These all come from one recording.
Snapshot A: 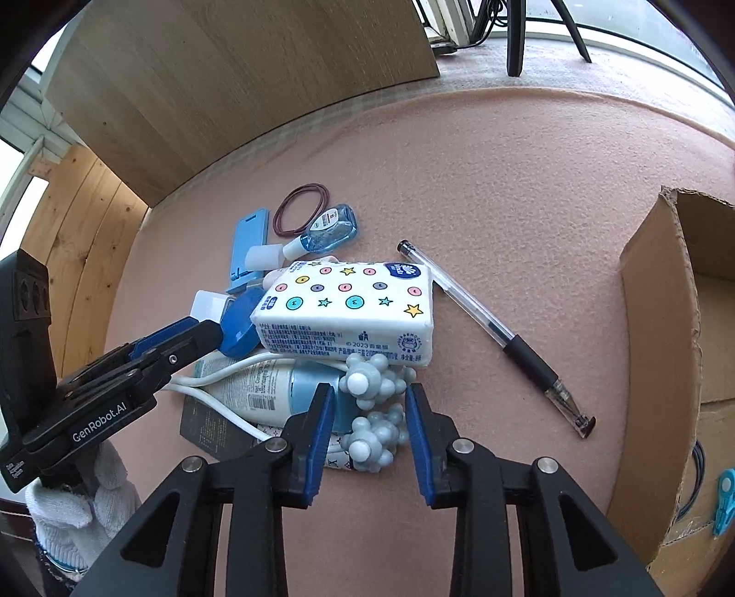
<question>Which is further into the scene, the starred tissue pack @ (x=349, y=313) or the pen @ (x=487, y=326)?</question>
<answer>pen</answer>
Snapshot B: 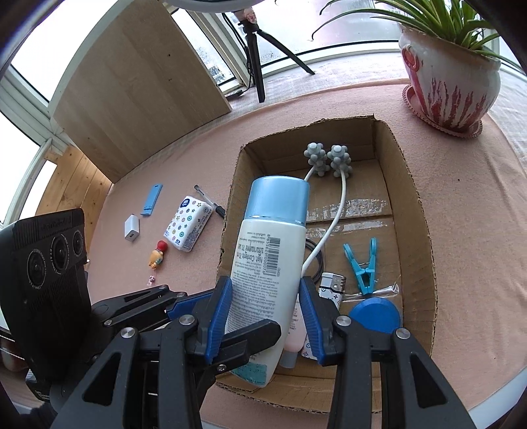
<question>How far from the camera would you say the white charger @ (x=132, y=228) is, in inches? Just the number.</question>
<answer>14.2</answer>
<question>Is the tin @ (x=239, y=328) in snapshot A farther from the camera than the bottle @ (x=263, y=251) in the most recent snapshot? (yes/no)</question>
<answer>yes</answer>
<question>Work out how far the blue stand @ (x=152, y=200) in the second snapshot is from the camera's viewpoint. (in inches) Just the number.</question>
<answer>15.5</answer>
